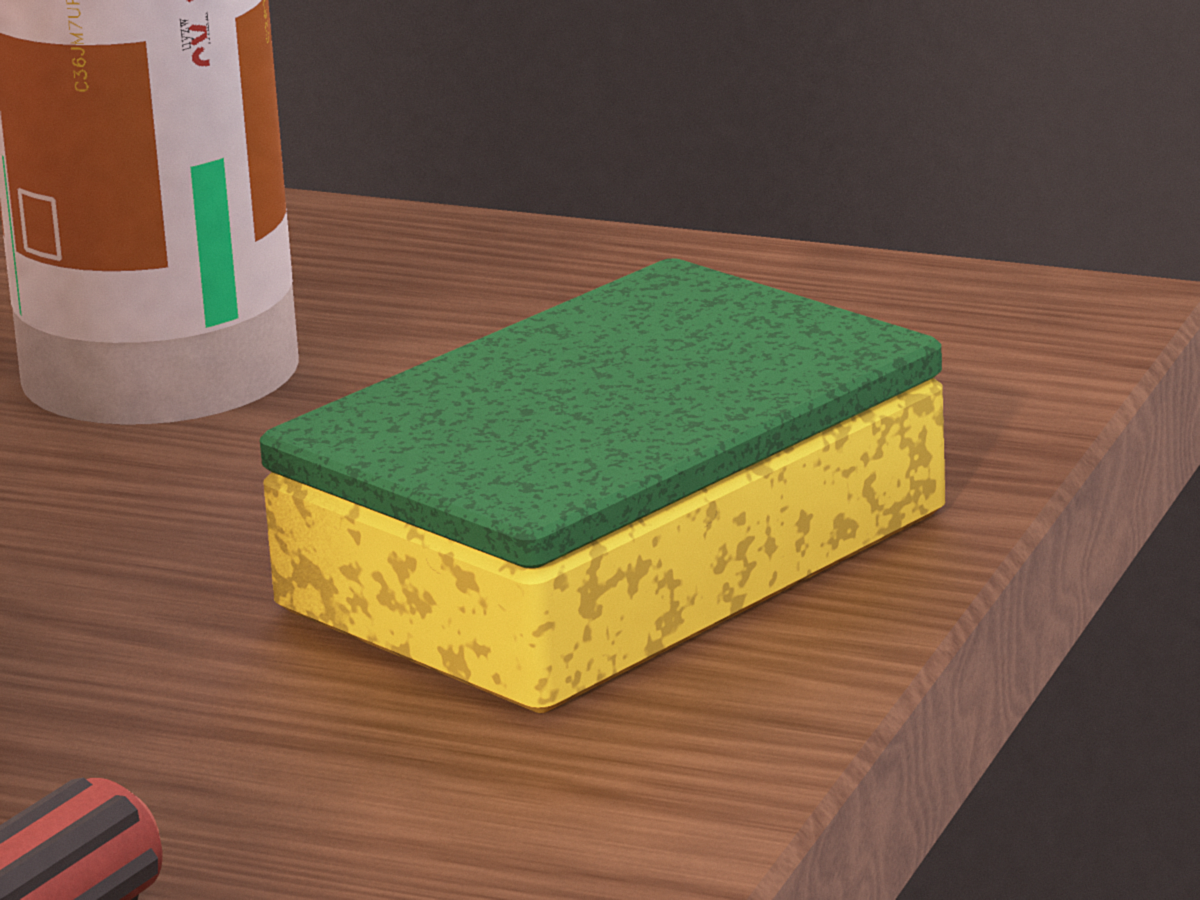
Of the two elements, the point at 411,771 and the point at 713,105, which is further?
the point at 713,105

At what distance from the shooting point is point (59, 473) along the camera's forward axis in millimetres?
742

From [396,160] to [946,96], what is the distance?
5.99 inches

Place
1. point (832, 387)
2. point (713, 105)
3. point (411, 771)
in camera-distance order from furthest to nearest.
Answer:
point (713, 105)
point (832, 387)
point (411, 771)

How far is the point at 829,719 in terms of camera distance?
647mm

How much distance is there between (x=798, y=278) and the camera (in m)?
0.804

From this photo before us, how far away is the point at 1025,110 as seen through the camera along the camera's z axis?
42.28 inches

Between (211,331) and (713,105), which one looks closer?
(211,331)

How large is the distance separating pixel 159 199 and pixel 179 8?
33 millimetres

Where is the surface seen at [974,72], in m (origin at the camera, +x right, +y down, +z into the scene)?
(0.090, -0.090, 1.075)

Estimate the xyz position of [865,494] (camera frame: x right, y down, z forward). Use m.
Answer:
(0.041, 0.007, 0.692)

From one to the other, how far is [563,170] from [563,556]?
49.1 centimetres

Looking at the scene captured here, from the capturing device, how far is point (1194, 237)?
3.509 feet

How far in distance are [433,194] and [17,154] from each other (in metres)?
0.405

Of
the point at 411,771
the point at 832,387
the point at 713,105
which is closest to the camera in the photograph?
the point at 411,771

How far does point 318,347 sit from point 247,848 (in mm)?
180

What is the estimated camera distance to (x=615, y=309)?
2.347ft

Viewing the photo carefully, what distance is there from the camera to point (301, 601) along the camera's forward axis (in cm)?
68.3

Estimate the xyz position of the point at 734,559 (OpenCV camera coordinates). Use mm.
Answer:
(20, 16, 673)

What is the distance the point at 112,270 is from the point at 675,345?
105 millimetres

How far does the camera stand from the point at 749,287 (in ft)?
2.366

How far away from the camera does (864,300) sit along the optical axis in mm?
792

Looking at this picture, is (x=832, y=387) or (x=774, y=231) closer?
(x=832, y=387)
